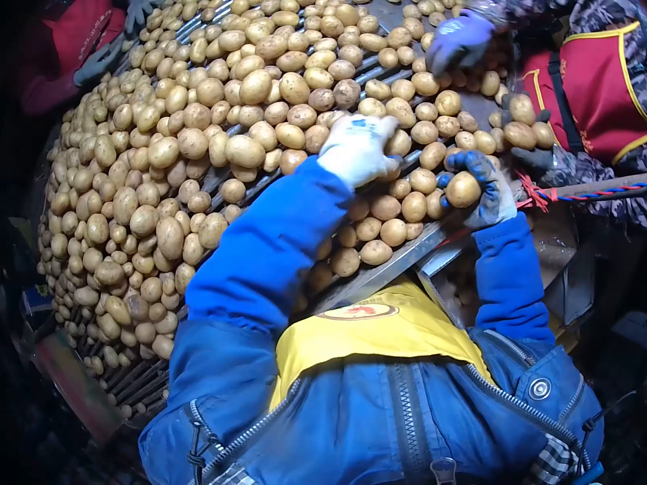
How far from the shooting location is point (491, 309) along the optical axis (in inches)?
11.39

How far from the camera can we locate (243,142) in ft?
1.166

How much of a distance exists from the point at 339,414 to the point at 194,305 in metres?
0.197

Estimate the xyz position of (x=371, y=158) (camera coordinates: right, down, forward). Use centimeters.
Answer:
(6.0, -10.6, 29.8)

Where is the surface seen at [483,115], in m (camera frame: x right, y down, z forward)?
(0.343, -0.281, 0.409)

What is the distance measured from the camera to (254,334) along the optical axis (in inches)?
9.40

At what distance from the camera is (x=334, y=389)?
142 millimetres

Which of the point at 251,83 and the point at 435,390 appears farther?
the point at 251,83

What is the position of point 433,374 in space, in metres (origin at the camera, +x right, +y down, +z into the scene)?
(0.072, 0.090, 0.138)

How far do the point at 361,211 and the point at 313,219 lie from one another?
0.156 m

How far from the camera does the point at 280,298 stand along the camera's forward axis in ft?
0.851

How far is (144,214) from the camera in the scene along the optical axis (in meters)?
0.351

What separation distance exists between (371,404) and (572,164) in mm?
514

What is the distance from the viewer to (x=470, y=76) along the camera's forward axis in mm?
377

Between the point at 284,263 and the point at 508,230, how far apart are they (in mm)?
284

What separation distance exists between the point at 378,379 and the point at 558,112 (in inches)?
22.81

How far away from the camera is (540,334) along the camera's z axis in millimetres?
226

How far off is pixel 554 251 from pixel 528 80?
457mm

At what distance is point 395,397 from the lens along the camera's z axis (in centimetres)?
13.1
